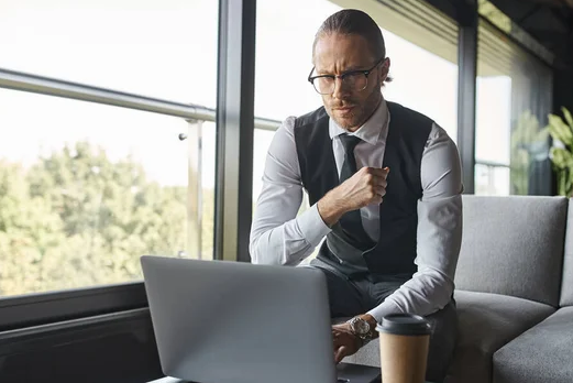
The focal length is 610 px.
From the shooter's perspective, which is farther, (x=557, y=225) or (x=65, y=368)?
(x=557, y=225)

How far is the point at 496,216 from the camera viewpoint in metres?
2.45

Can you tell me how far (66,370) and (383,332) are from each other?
1.15 meters

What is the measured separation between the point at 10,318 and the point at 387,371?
44.1 inches

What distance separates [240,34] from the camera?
2297mm

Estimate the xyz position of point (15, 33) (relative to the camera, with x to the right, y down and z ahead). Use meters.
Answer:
(-0.73, -0.43, 1.67)

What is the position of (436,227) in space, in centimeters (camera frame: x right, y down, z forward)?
(41, 10, 169)

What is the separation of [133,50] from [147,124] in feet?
0.82

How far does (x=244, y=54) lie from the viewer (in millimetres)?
2303

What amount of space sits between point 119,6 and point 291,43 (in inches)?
45.1

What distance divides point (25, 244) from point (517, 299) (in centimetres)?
169

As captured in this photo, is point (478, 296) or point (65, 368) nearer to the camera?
point (65, 368)

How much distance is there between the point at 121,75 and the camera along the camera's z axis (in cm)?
200

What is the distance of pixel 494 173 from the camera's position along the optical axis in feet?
16.9

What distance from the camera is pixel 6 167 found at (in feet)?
5.39

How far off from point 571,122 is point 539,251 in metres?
4.41

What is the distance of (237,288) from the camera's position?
1012mm

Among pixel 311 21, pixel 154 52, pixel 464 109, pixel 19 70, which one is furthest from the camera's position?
pixel 464 109

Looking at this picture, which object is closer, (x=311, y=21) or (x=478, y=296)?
(x=478, y=296)

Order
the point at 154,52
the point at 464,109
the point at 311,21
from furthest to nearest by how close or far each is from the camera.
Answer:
the point at 464,109 > the point at 311,21 > the point at 154,52

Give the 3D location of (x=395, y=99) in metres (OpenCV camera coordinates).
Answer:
(0.71, -0.60, 4.01)

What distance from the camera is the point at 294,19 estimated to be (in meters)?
2.98

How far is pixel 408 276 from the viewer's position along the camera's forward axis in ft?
5.93
